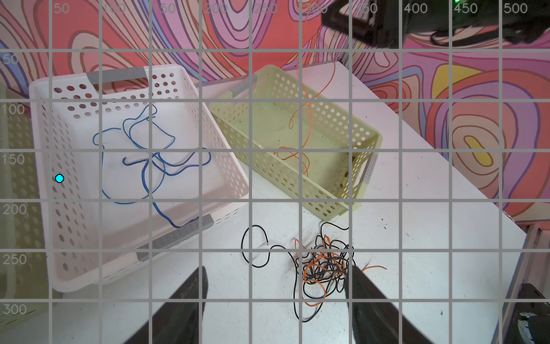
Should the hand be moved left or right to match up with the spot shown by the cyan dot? left
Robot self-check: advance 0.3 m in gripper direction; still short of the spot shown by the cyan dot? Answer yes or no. no
